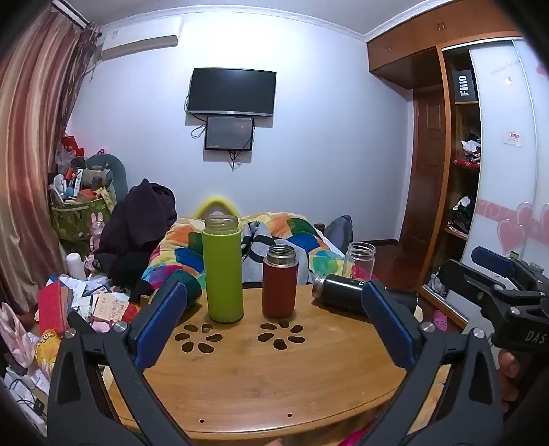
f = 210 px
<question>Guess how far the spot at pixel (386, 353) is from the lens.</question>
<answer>25 cm</answer>
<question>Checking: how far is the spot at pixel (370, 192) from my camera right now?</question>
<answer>217 cm</answer>
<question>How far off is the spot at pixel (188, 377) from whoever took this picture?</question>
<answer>20 cm</answer>
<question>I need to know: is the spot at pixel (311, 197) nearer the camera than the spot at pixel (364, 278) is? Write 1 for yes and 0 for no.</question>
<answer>0</answer>
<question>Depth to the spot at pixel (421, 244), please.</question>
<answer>200 cm</answer>
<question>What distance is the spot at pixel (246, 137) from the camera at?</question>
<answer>167 cm</answer>
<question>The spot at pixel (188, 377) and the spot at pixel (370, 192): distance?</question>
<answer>236 cm</answer>
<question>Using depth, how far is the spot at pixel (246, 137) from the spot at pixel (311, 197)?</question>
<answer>84 cm</answer>
